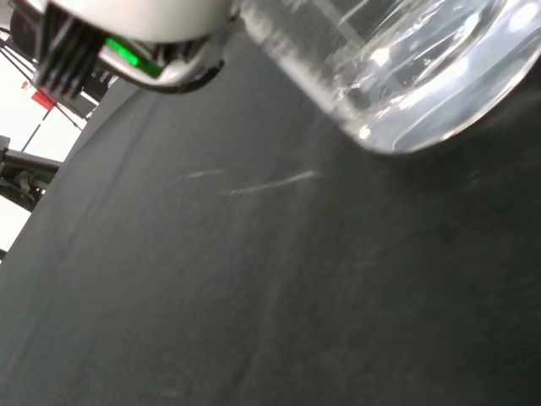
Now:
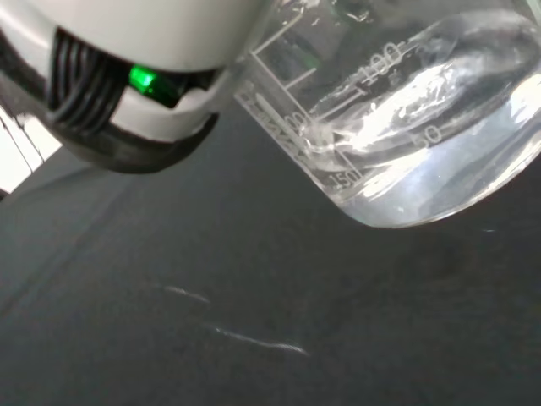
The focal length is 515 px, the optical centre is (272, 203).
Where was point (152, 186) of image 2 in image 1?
[170, 97]
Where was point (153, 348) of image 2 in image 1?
[180, 231]
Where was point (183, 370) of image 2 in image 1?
[207, 238]
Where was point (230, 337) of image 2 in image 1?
[245, 191]
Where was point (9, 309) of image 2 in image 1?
[68, 249]
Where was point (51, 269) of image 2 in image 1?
[97, 203]
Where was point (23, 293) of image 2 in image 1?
[78, 232]
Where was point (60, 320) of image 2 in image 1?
[106, 240]
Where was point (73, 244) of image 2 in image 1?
[112, 176]
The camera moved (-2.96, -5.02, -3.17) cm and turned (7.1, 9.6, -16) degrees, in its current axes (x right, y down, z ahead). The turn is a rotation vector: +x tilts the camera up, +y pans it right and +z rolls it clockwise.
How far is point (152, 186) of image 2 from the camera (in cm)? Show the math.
In image 1: (170, 97)
Lens distortion: small
With the camera's turn undone = (170, 97) rotated by (-7.1, -9.6, 16) degrees = (106, 122)
Disparity in y = 122 - 186 = -64 px
Pixels from centre = 122 - 203 = -81 px
Depth = (focal length * move down - pixels from centre * move ahead) / disparity = (515 * (-5.02) - (-81) * (-3.17)) / (-64) = (-2585.3 - 256.77) / (-64) = -2842.07 / (-64) = 44.4 cm
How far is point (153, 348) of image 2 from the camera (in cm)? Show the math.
In image 1: (180, 231)
Lens distortion: small
With the camera's turn undone = (180, 231) rotated by (-7.1, -9.6, 16) degrees = (73, 257)
Disparity in y = 257 - 348 = -91 px
Pixels from centre = 257 - 203 = 54 px
Depth = (focal length * move down - pixels from centre * move ahead) / disparity = (515 * (-5.02) - 54 * (-3.17)) / (-91) = (-2585.3 - (-171.18)) / (-91) = -2414.12 / (-91) = 26.5 cm
